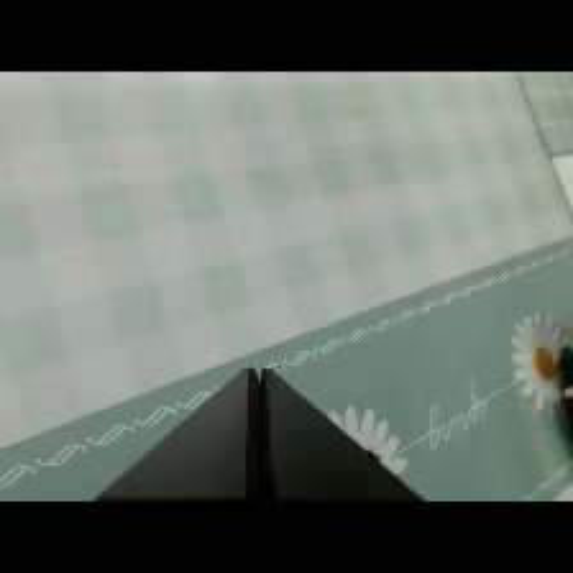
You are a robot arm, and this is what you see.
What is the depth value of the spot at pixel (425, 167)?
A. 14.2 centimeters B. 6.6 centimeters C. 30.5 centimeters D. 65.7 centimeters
D
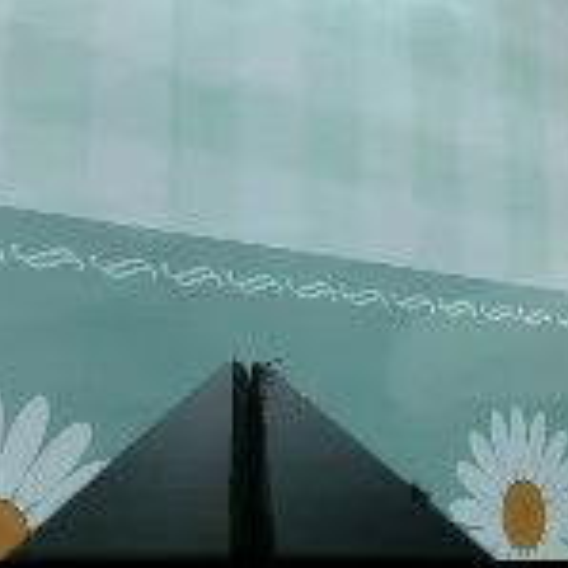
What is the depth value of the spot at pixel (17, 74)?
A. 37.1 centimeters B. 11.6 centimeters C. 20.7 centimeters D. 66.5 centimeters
A
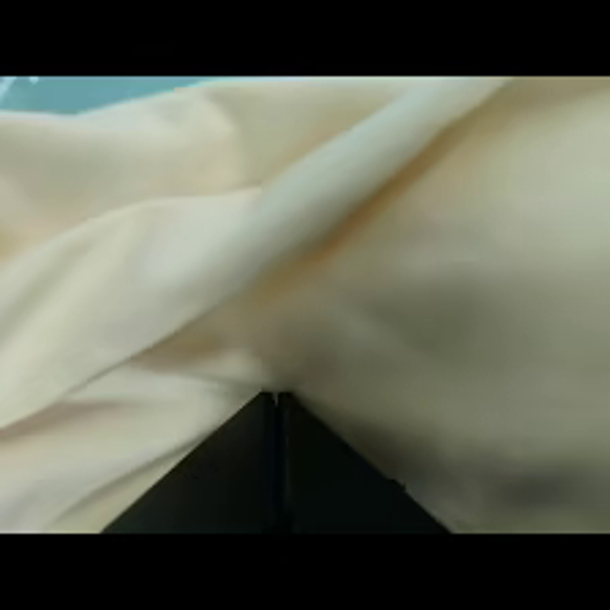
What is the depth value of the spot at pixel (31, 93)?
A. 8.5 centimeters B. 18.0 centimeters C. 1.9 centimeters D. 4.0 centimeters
B
